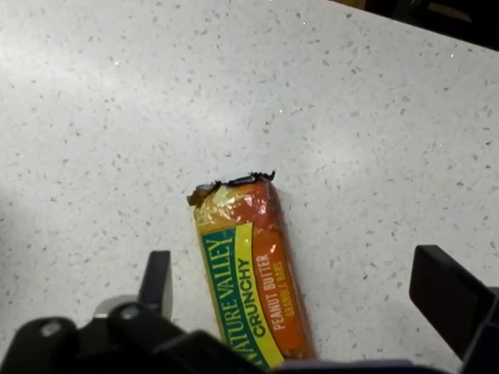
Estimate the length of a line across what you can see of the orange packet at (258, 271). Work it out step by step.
Actual size ≈ 3.9 cm
Edges: (208, 283), (290, 264)
Size in the image = sqrt((290 - 208)^2 + (283 - 264)^2) = 84 px
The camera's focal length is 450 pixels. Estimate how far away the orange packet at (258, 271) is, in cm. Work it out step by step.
Depth = focal length * actual size / size in the image = 450 * 3.9 / 84 = 20.9 cm
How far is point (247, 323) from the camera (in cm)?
20.4
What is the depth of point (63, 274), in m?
0.237
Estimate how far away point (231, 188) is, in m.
0.213
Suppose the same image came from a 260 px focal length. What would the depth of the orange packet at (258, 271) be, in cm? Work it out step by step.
Depth = focal length * actual size / size in the image = 260 * 3.9 / 84 = 12.1 cm
